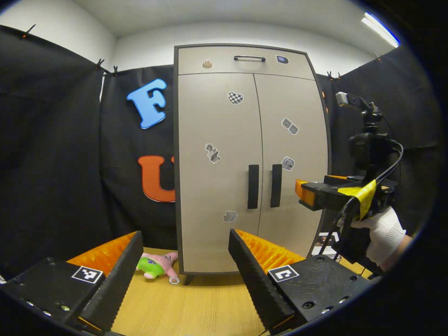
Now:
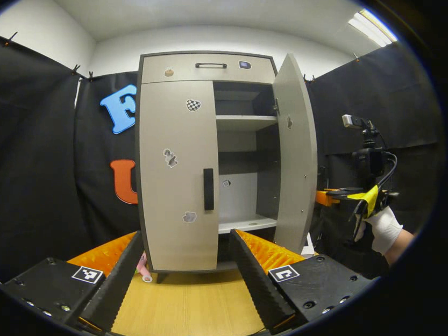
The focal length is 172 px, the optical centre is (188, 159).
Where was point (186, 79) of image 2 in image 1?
[226, 72]
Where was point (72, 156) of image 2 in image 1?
[98, 152]
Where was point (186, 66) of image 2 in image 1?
[224, 59]
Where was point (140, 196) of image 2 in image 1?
[178, 194]
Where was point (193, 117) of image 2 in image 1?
[236, 110]
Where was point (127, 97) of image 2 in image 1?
[155, 92]
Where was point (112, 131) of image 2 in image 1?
[140, 127]
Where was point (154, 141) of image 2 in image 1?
[195, 135]
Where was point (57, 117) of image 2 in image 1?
[82, 111]
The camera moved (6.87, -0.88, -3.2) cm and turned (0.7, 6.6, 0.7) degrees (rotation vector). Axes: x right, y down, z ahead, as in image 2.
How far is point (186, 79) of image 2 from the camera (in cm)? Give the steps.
Same point in image 1: (226, 72)
Lens distortion: too large to triangulate
Depth ≈ 52.4 cm
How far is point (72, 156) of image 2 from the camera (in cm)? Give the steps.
Same point in image 1: (98, 152)
Lens distortion: too large to triangulate
Depth ≈ 86.6 cm
